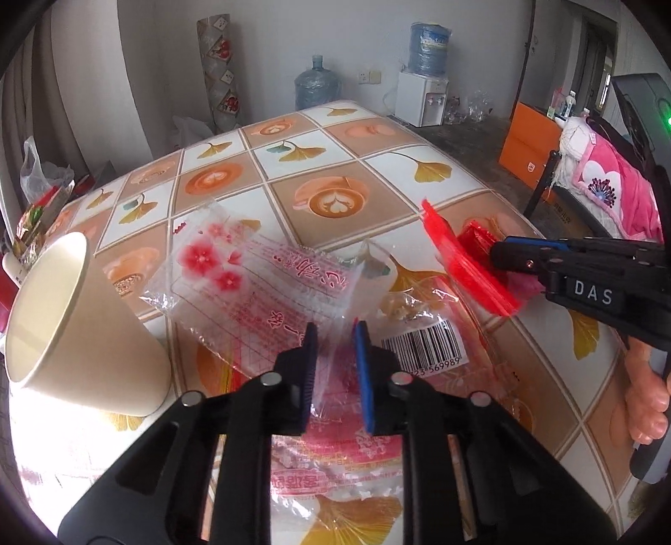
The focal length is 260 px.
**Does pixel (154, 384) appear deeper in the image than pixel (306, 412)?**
Yes

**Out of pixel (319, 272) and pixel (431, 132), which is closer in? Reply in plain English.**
pixel (319, 272)

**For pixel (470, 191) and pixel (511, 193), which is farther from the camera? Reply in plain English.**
Pixel (511, 193) is deeper.

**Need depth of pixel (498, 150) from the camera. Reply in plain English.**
About 53.9 in.

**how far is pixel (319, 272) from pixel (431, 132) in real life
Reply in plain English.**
Looks like 68.1 in.

